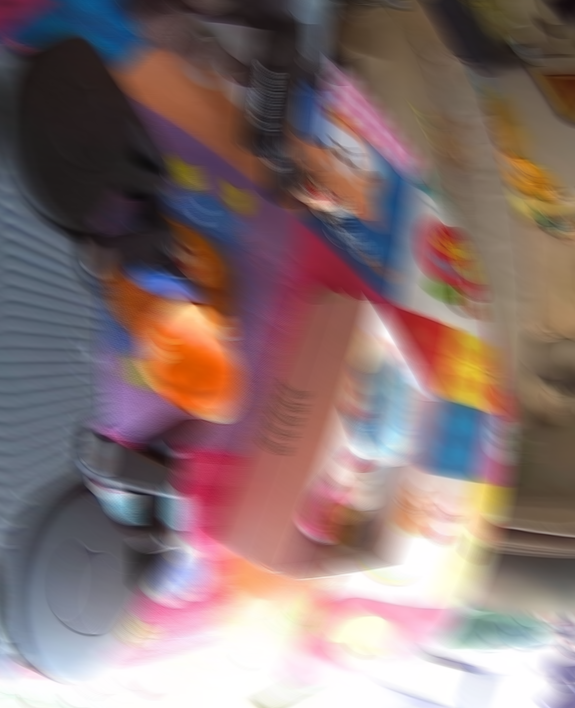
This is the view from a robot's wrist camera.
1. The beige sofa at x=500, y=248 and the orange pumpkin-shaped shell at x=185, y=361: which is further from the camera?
beige sofa
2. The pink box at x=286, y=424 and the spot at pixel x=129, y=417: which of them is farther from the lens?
pink box at x=286, y=424
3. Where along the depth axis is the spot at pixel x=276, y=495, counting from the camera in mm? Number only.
194
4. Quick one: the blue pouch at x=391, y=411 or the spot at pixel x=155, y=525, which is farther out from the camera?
blue pouch at x=391, y=411
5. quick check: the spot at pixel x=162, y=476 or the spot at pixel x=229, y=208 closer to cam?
spot at pixel x=162, y=476
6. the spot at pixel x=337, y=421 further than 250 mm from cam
nope
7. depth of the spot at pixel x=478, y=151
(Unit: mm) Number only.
1065
